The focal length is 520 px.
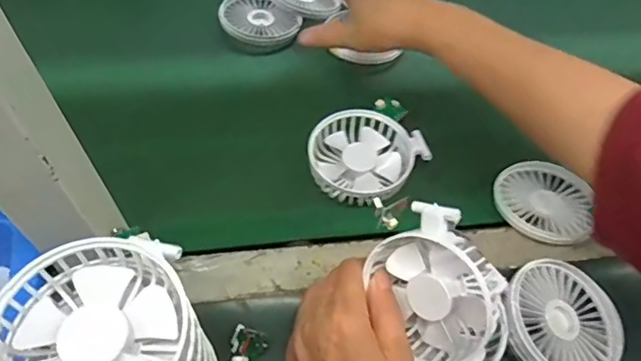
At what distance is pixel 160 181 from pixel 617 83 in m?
0.369

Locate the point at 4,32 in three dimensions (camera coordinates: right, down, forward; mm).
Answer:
(-132, -62, 218)

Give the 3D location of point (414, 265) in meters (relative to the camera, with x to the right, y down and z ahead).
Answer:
(0.063, 0.057, 0.349)

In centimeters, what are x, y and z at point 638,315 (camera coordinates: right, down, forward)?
(24.3, 10.3, 39.9)

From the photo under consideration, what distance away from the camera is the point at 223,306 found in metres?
0.394

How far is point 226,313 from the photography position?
1.281 feet

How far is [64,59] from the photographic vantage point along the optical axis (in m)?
0.677

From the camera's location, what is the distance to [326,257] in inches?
16.55

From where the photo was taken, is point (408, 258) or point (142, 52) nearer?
point (408, 258)

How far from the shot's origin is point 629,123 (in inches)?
13.02

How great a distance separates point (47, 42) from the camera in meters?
0.657

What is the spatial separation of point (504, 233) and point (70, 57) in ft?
1.890

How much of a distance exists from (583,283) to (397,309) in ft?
0.515

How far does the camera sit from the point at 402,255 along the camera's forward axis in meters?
0.354

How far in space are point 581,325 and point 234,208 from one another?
290 mm

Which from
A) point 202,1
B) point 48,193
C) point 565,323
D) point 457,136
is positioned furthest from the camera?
point 202,1

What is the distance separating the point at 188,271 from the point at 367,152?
0.180 m

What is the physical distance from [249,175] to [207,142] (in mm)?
63

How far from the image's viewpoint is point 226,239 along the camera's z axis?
42.8 cm

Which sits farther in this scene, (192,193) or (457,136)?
(457,136)

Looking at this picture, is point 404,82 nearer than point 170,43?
Yes

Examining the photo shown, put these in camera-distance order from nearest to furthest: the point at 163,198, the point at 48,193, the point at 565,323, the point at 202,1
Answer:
1. the point at 48,193
2. the point at 565,323
3. the point at 163,198
4. the point at 202,1

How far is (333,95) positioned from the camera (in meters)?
0.551
